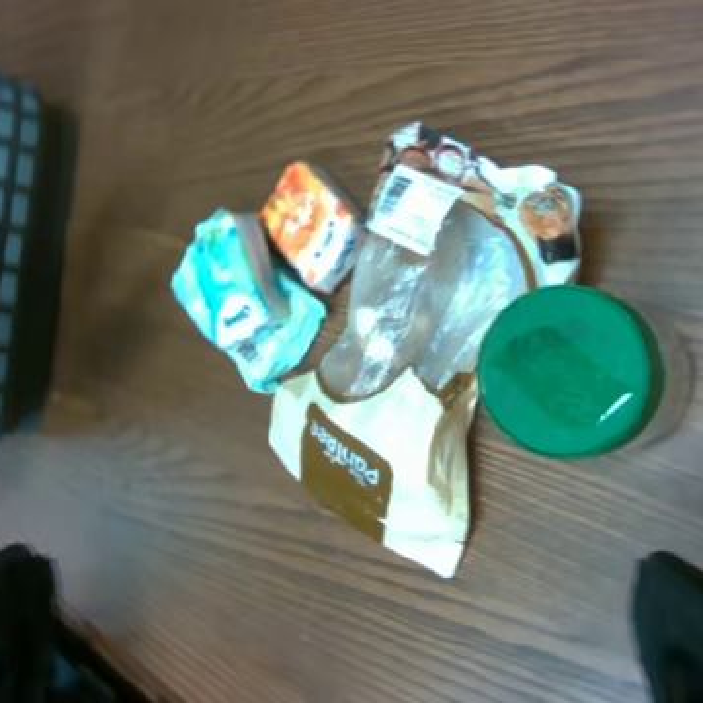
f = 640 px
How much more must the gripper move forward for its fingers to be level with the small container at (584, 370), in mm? 135 millimeters
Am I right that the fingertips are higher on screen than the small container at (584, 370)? No
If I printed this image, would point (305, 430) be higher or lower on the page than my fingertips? Higher
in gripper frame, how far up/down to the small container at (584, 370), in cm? Down 3.2 centimeters
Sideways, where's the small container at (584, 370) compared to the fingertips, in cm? Right 8.3 centimeters
